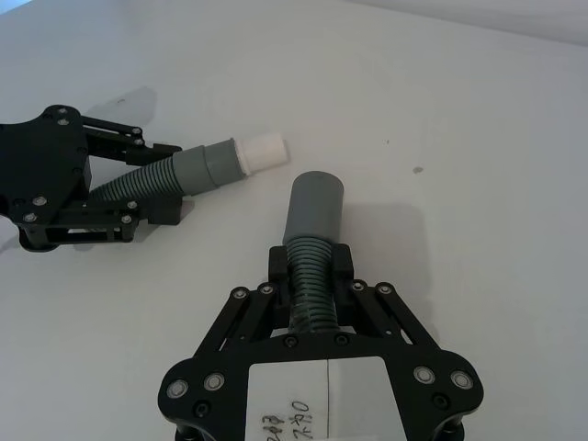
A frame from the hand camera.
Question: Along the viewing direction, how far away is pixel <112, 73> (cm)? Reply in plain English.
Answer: The z-distance from the camera to pixel <112, 73> is 31.0 cm.

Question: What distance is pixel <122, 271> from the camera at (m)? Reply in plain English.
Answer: Seen from the camera, pixel <122, 271> lies at a depth of 0.195 m.

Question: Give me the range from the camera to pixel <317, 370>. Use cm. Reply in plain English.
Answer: The camera is separated from pixel <317, 370> by 10.5 cm.

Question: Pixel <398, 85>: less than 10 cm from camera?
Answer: No.

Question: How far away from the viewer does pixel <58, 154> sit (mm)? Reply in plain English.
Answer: The depth of pixel <58, 154> is 175 mm.

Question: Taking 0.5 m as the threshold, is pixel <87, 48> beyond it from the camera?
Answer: No.

